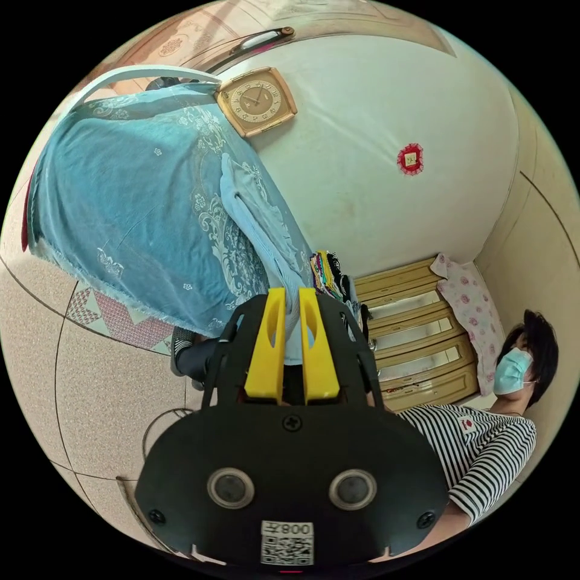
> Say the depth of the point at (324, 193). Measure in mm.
About 1325 millimetres
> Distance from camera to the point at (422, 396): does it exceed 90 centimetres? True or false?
True
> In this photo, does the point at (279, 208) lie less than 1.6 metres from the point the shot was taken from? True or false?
True
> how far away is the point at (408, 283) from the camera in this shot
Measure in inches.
About 84.9 inches
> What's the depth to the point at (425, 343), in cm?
About 180.2 centimetres
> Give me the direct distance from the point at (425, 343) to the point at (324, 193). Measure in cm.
About 221.5 centimetres
